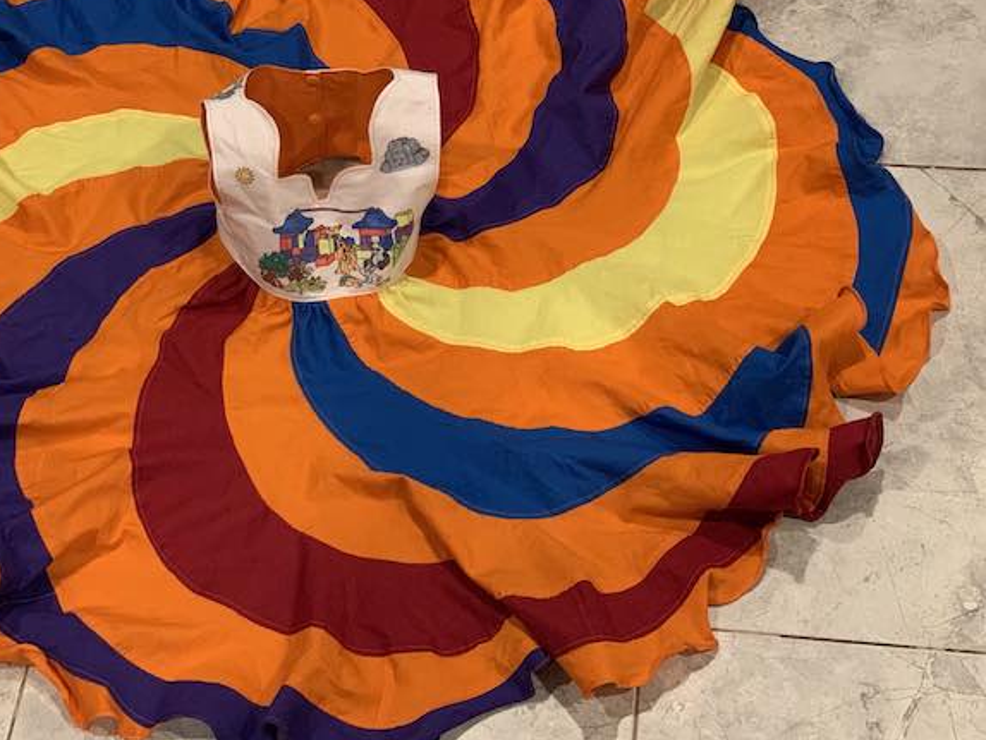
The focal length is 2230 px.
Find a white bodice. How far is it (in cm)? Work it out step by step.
Location: (334, 218)
Opposite edges: (217, 222), (438, 165)
Apparent size = sqrt((438 - 217)^2 + (222 - 165)^2) = 228 px
Real size: about 23.5 cm
Distance = focal length * real size / apparent size = 2230 * 23.5 / 228 = 229.8 cm
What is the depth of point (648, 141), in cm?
244.4
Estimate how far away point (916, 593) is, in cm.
224.3
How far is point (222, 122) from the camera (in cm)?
225.5
